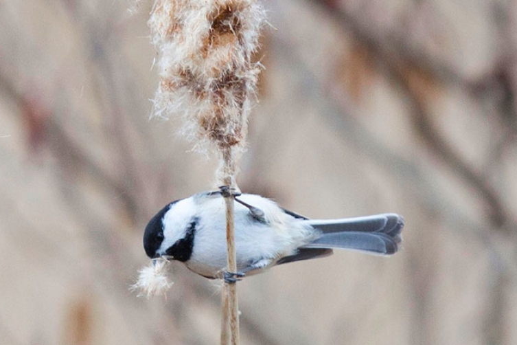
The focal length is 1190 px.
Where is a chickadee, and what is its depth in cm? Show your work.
Pixel: (259, 234)
Edge pixels: (143, 234), (401, 238)
Size in the image = sqrt((401 - 143)^2 + (238 - 234)^2) = 258 px
Real size ≈ 12.3 cm
Depth = focal length * real size / size in the image = 1190 * 12.3 / 258 = 56.7 cm
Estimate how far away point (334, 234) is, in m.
0.605
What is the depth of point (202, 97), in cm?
46.5
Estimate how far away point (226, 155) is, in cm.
46.6
